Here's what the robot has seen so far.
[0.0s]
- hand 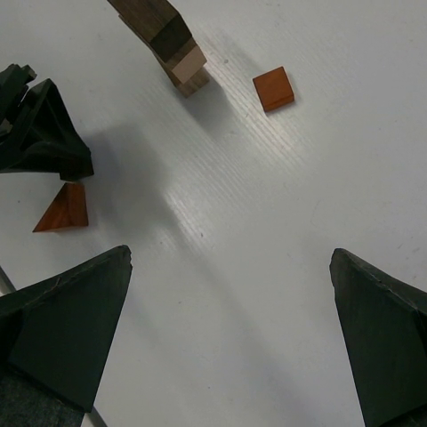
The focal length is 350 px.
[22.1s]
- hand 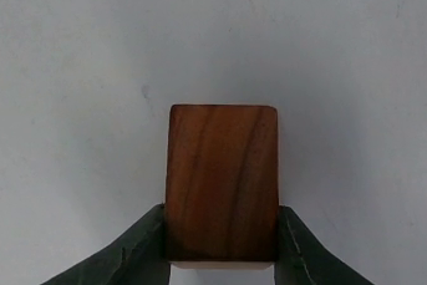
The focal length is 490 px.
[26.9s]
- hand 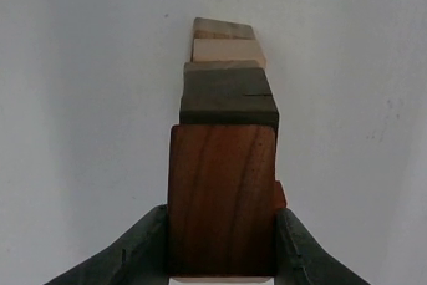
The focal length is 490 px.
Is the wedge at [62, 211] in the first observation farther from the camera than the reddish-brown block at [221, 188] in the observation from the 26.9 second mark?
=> Yes
